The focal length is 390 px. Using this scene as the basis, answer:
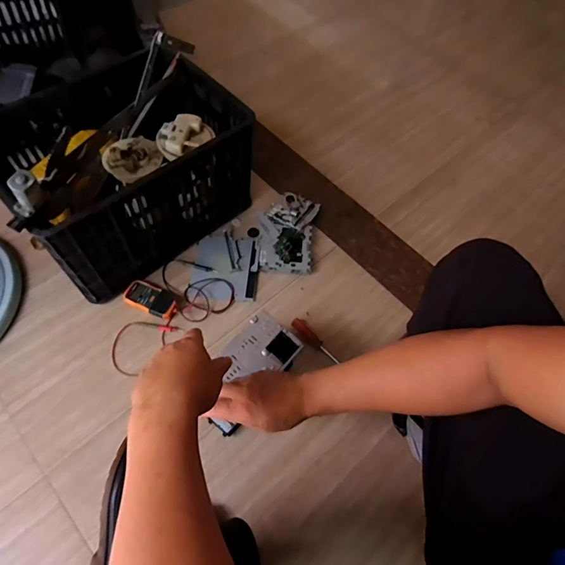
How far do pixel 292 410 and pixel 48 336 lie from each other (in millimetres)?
669

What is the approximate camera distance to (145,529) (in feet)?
0.830

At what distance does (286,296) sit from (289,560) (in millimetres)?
521

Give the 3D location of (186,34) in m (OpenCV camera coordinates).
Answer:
(-0.337, -0.870, 1.366)

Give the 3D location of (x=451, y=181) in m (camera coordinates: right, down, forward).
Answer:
(0.520, -0.311, 1.199)

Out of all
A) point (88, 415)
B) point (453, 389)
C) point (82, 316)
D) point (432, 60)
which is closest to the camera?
point (453, 389)

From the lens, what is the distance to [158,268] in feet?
3.189

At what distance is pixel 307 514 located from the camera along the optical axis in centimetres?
72.8

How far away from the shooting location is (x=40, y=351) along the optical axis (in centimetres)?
85.7

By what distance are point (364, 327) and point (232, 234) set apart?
0.412 meters

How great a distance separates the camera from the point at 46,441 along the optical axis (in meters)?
0.770

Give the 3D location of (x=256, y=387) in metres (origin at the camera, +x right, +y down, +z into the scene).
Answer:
(-0.033, 0.135, 0.502)

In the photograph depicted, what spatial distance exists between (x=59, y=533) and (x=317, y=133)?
1.284 metres

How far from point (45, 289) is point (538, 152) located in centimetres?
153.9

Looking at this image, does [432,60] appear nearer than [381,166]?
No

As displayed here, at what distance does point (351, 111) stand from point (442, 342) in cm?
115.6

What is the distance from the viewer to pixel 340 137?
4.449 feet

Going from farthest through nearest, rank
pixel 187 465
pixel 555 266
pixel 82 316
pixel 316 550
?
pixel 555 266
pixel 82 316
pixel 316 550
pixel 187 465

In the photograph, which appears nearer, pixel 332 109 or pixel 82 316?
pixel 82 316

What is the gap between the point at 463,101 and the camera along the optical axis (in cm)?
148.4

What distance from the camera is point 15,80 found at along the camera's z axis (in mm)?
929

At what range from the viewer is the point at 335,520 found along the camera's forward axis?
72.9 cm

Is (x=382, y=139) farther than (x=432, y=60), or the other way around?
(x=432, y=60)
